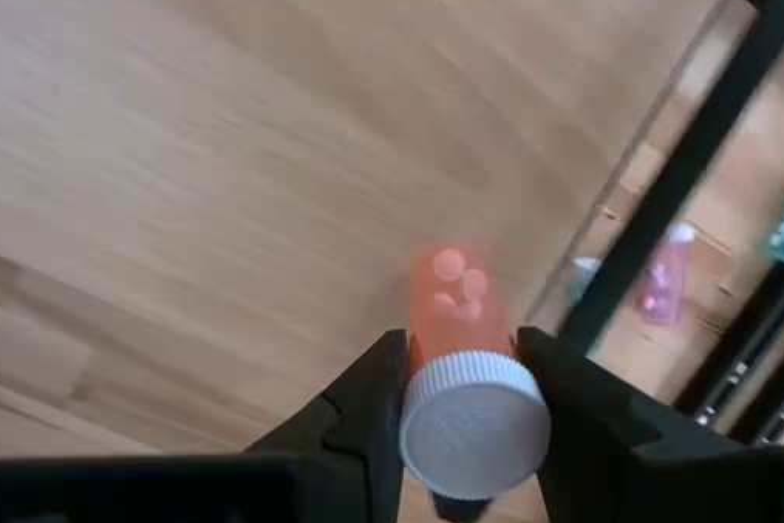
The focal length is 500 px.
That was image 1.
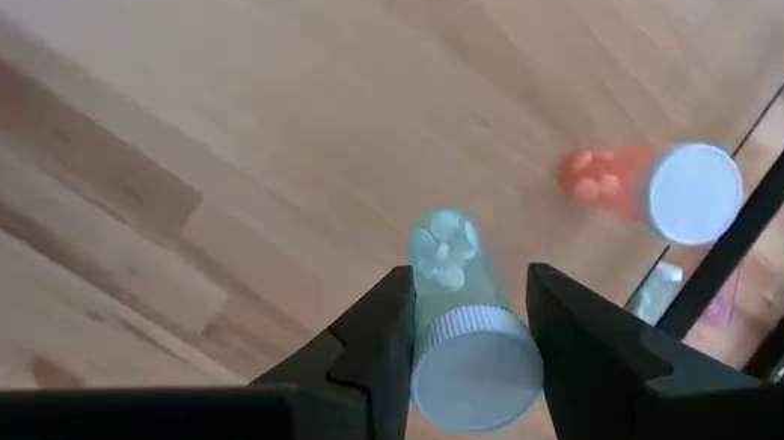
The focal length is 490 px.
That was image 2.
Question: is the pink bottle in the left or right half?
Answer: right

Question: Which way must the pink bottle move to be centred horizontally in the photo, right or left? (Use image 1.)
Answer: left

